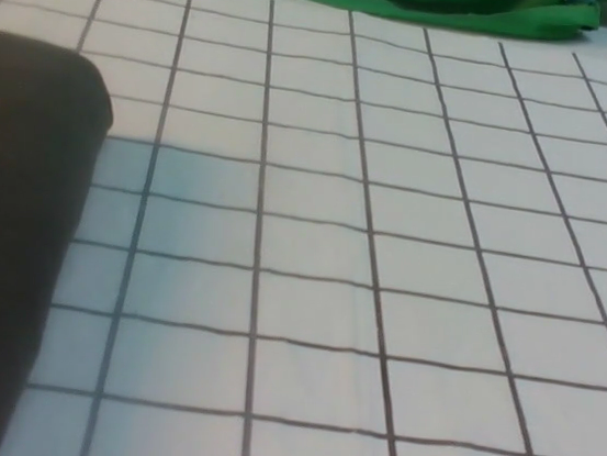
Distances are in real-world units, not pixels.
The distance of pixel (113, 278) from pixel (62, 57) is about 0.094 m.
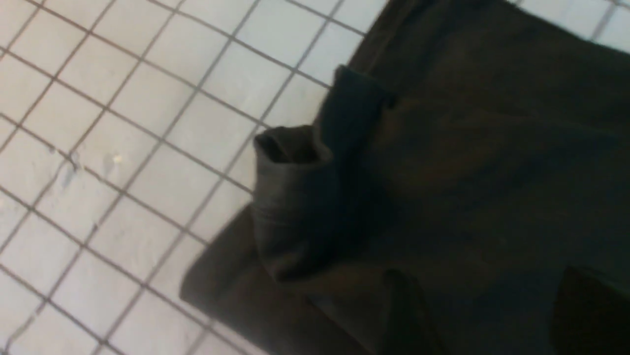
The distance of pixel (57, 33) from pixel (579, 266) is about 0.345 m.
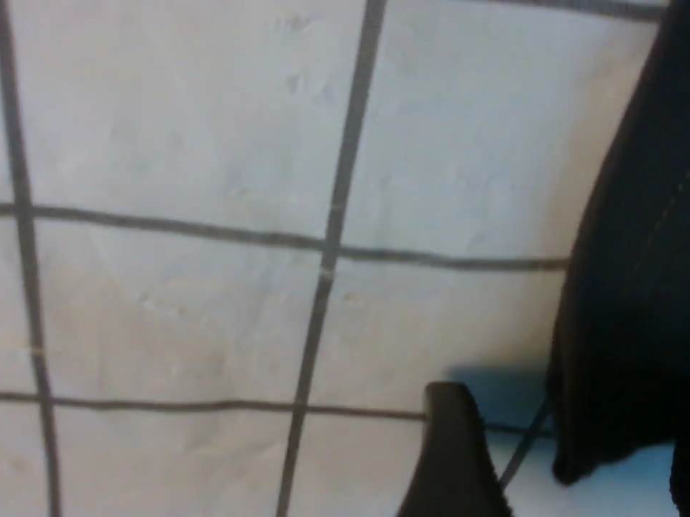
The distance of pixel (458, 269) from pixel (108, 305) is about 0.060 m.
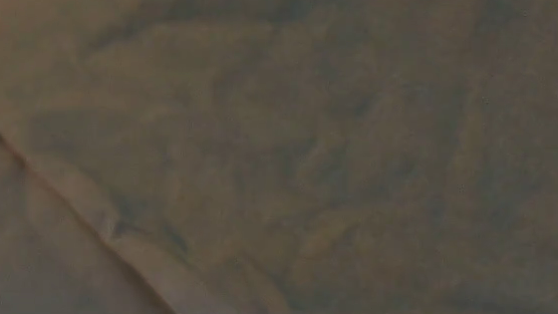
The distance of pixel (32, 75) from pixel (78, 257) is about 0.064 m.
